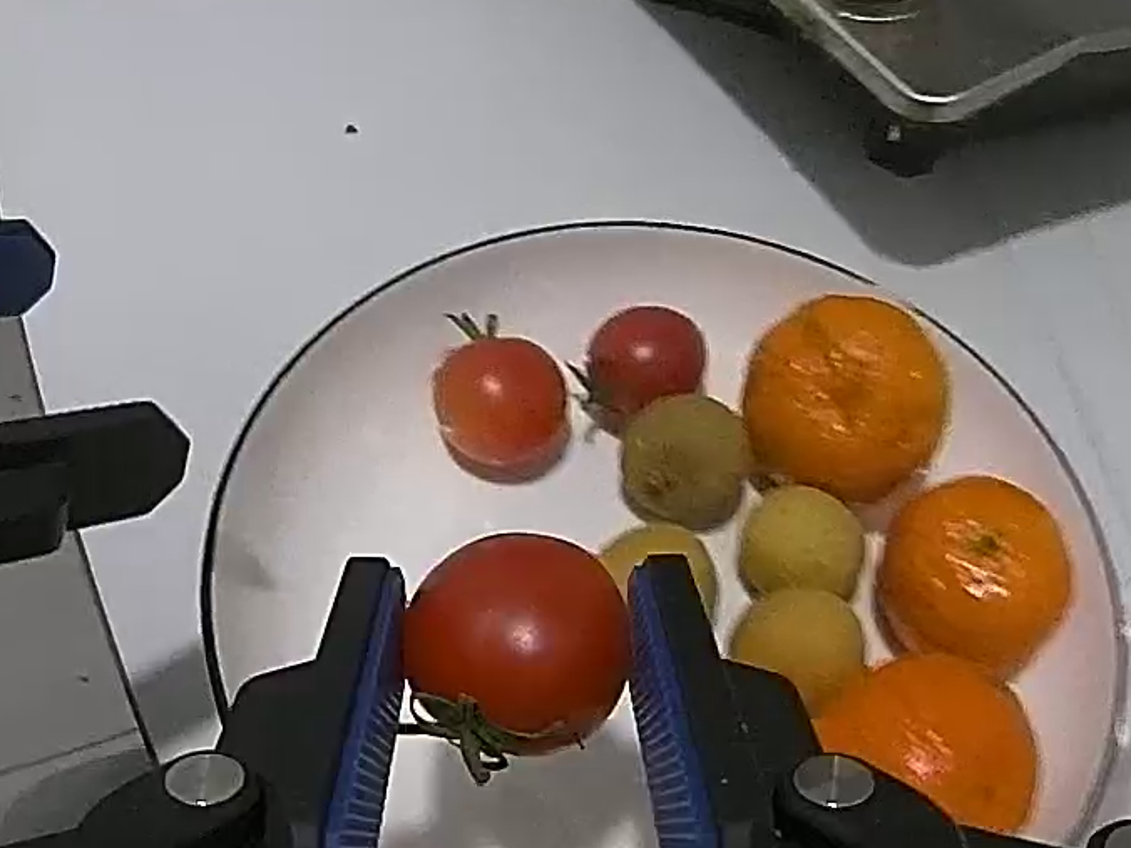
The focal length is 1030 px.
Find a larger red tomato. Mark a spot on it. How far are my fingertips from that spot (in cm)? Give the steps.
Where the fingertips would meet: pixel (520, 597), depth ≈ 12.9 cm
Larger red tomato: pixel (521, 636), depth ≈ 11.1 cm
Forward = object depth − fingertip depth = 11.1 − 12.9 = -1.8 cm
Right of the fingertips ≈ 0.0 cm
Down from the fingertips ≈ 0.0 cm
Distance = √(forward² + right² + down²) = √((-1.8)² + 0.0² + 0.0²) = 1.8 cm
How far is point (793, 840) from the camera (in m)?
0.073
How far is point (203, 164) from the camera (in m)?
0.299
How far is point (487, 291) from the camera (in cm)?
23.2
